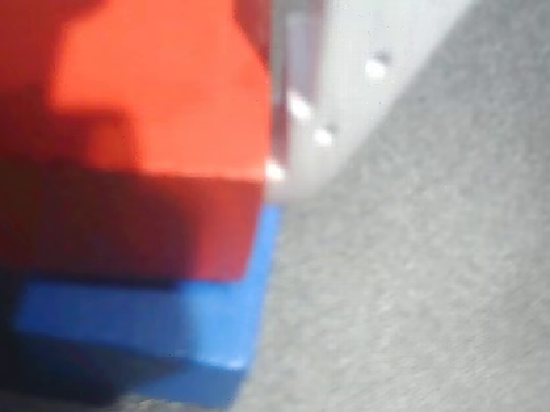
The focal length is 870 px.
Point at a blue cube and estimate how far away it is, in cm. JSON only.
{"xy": [177, 341], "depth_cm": 9.6}
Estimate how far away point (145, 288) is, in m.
0.10
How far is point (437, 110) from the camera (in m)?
0.13
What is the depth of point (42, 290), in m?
0.10
